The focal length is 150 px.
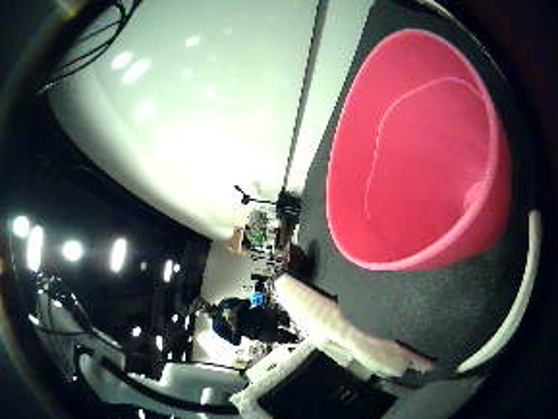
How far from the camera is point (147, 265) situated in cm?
283.1

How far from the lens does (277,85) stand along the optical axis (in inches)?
20.41

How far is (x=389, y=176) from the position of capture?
7.9cm

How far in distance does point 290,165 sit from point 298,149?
0.164 metres

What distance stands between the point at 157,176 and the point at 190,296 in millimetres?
5269

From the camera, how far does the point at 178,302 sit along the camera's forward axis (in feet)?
12.453

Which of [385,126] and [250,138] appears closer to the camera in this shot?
[385,126]

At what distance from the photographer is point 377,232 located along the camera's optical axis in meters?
0.062

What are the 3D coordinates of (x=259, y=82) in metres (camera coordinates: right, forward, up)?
(-0.080, 0.507, 0.547)

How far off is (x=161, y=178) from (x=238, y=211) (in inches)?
43.59

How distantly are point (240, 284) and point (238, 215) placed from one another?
16.411 feet

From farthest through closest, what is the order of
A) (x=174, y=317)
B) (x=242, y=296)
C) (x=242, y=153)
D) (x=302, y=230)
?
(x=242, y=296), (x=174, y=317), (x=242, y=153), (x=302, y=230)

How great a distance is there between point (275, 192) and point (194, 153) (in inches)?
31.34

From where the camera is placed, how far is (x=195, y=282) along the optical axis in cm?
507.7

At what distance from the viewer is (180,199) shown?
2049 mm

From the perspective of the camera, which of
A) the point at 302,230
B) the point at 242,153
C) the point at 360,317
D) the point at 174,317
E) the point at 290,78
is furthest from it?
the point at 174,317

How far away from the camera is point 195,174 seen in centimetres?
131.9

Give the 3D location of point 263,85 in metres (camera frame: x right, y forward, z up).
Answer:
(-0.065, 0.524, 0.538)

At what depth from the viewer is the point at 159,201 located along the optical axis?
237.1 centimetres

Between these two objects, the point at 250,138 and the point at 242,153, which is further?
the point at 242,153

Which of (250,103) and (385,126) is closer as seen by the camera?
(385,126)

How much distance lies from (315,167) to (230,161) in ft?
2.152

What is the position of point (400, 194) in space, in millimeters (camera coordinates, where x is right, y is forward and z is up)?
(70, 70, 9)
